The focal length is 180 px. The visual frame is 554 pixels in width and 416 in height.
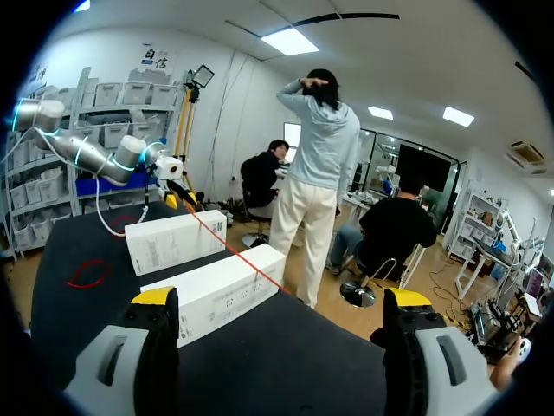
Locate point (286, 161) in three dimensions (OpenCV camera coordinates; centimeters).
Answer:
(6.0, -73.7, 260.7)

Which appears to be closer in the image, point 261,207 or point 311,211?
point 311,211

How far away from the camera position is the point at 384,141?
189.14 inches

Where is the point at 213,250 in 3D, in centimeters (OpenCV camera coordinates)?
(-19.5, 11.0, 48.6)

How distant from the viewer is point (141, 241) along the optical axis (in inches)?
12.20

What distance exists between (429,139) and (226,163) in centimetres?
531.5

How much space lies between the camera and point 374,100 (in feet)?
9.971

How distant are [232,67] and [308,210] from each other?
2626 millimetres

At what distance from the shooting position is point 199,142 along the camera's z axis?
228.9 centimetres

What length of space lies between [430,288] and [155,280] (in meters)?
2.669

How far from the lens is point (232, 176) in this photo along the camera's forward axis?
299.3 centimetres

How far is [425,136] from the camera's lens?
361.0 cm

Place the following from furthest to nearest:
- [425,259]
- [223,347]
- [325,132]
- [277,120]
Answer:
[277,120] → [425,259] → [325,132] → [223,347]

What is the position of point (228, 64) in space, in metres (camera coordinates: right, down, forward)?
(-0.807, -2.242, 2.017)

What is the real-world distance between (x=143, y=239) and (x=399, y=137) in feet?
20.726

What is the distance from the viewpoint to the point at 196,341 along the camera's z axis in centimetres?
23.3

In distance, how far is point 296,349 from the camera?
0.264 metres

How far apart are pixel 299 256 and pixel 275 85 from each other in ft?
10.001

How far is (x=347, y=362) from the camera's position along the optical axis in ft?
0.776

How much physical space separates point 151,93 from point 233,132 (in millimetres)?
1601

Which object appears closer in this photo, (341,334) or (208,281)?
(208,281)

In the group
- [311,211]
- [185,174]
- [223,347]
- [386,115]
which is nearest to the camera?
[223,347]

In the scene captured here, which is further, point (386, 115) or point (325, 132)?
point (386, 115)
